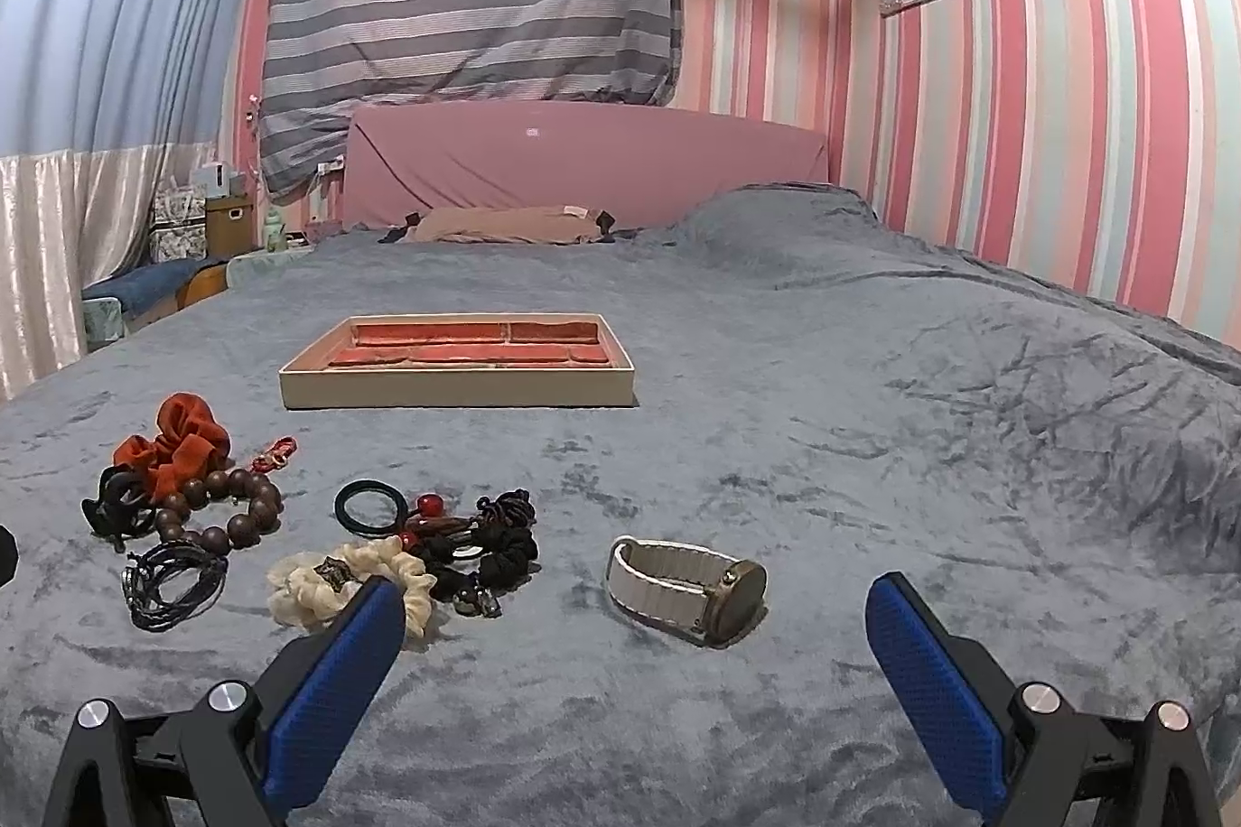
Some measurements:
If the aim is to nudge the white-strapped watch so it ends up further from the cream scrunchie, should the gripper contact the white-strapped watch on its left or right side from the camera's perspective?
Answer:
Left.
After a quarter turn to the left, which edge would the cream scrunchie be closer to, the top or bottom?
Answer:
Bottom.
